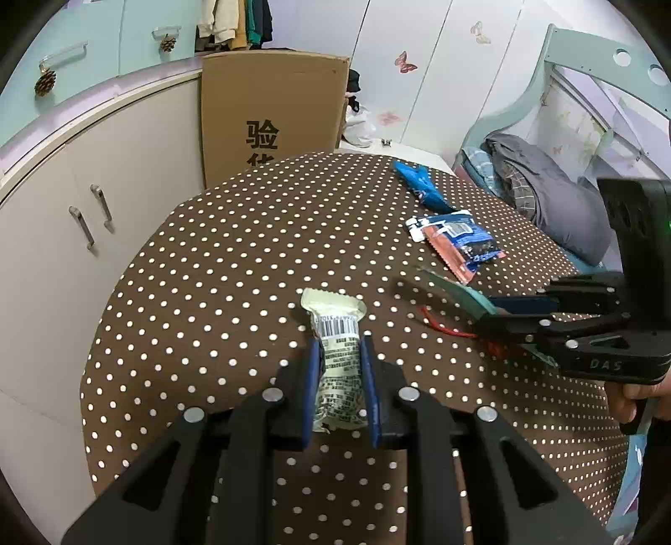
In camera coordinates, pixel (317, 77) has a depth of 553 mm.
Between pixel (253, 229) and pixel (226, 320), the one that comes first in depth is pixel (226, 320).
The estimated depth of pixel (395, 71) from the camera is 1028 mm.
